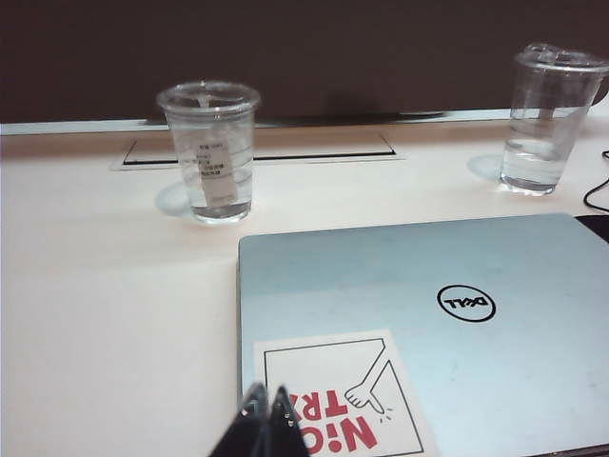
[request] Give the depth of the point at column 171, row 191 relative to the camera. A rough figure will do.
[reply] About 51 cm.
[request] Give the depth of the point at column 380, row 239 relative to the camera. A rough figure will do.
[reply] About 39 cm.
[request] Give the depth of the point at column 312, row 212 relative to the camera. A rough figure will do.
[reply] About 47 cm.
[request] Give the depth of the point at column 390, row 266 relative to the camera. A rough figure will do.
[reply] About 35 cm.
